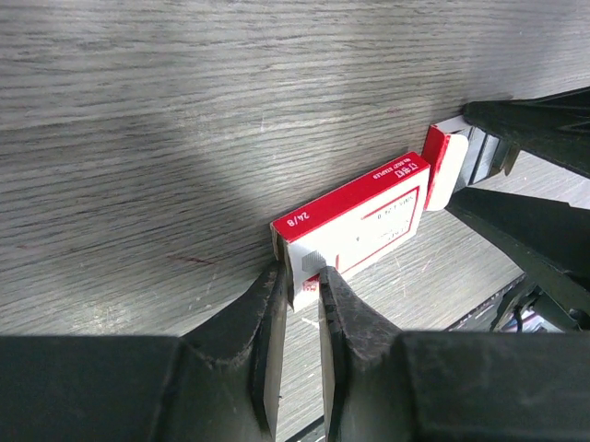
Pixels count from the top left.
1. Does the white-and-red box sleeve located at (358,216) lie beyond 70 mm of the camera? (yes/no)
yes
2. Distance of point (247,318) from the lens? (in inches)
3.5 in
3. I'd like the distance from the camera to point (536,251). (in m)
0.157 m
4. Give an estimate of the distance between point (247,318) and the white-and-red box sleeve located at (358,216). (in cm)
6.8 cm
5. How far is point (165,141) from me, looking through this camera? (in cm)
9.6 cm
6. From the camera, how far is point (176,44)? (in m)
0.085 m
